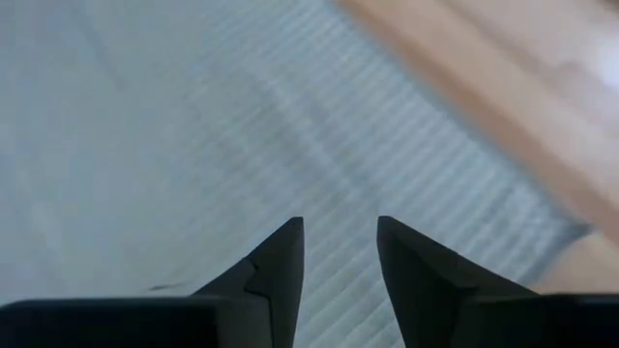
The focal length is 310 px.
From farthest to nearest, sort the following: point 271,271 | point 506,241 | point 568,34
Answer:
point 568,34
point 506,241
point 271,271

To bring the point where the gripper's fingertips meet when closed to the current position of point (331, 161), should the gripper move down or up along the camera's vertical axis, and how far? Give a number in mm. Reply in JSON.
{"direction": "up", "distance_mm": 26}

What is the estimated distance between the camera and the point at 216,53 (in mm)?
188

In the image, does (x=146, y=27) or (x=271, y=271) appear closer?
(x=271, y=271)

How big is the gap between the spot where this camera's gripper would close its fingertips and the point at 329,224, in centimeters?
4.3

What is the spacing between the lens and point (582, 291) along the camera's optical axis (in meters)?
0.135

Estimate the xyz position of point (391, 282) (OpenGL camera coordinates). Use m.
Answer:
(0.022, -0.031, -0.093)

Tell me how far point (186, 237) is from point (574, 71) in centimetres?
22.0

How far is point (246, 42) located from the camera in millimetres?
189

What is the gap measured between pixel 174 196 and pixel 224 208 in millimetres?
28

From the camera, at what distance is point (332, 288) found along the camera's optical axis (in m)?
0.143

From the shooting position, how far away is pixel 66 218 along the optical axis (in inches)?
6.35

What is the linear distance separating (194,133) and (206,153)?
0.014 metres

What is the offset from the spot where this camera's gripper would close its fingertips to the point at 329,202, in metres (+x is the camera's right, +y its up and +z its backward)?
(-0.003, 0.006, -0.046)

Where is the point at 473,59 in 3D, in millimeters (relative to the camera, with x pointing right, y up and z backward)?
(88, 65, -175)

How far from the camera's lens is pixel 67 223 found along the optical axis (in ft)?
0.527

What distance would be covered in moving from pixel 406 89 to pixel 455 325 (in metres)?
0.137

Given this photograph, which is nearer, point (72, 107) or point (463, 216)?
point (463, 216)

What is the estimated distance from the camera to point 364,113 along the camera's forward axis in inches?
6.65

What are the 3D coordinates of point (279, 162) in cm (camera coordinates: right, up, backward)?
(-1.8, 0.7, -16.3)

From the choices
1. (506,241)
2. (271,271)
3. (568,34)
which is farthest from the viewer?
(568,34)

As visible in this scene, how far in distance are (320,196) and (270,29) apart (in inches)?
4.28

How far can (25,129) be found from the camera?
7.09 inches

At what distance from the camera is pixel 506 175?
0.153 m

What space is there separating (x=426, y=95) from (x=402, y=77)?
0.016 m

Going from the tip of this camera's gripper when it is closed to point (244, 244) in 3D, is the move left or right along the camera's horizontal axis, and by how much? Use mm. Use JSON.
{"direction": "left", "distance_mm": 44}
